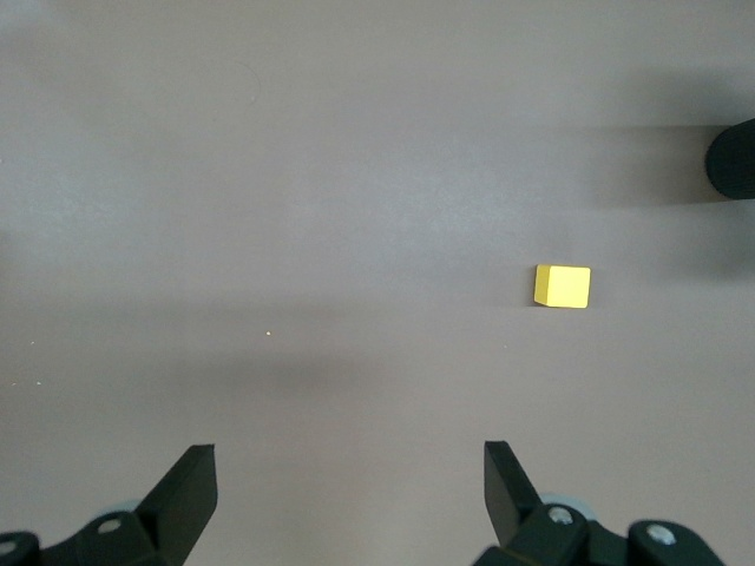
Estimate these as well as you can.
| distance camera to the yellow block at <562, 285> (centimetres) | 55.1 |
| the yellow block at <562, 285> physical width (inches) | 2.4 |
